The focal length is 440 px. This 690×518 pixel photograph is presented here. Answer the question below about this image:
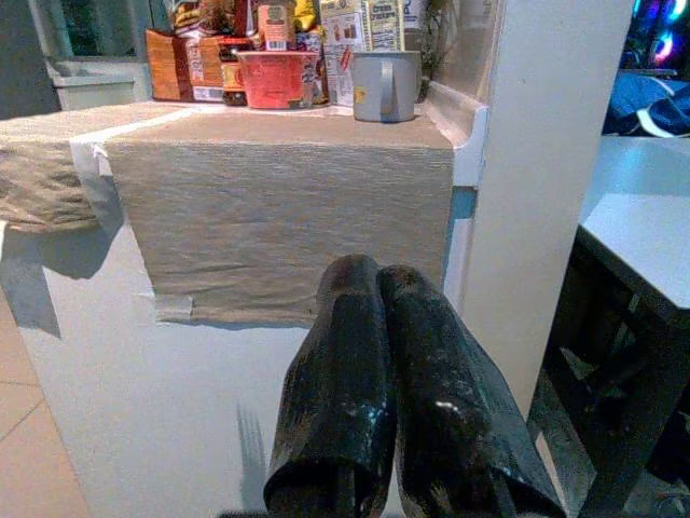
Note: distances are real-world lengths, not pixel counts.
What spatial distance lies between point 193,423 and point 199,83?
0.57 meters

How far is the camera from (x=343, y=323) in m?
0.07

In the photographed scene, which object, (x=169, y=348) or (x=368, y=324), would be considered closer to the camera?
(x=368, y=324)

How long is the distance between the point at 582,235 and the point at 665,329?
120 millimetres

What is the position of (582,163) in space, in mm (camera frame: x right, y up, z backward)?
(200, 79, -369)

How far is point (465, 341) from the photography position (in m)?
0.07

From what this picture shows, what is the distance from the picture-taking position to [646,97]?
0.93 meters

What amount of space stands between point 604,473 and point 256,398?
39.6 cm

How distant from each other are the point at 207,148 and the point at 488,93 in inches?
9.86

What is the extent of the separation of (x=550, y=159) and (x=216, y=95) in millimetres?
619

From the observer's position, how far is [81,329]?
1.753 ft

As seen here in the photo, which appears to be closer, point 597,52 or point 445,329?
point 445,329

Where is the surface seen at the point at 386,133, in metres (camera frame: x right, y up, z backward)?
(0.041, 0.124, -0.441)

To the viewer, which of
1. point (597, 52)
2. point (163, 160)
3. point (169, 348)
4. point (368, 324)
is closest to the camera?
point (368, 324)

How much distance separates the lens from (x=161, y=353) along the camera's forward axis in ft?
1.76

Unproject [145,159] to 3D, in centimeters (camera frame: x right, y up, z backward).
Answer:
(-18.9, 9.1, -40.9)

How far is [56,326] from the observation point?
53.6 cm

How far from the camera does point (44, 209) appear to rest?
42.9cm

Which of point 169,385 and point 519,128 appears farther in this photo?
point 169,385

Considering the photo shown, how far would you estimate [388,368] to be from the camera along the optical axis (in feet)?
0.21

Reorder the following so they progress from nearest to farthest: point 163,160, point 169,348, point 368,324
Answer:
point 368,324 → point 163,160 → point 169,348

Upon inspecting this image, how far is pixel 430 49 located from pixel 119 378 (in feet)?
2.41

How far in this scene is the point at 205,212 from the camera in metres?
0.43
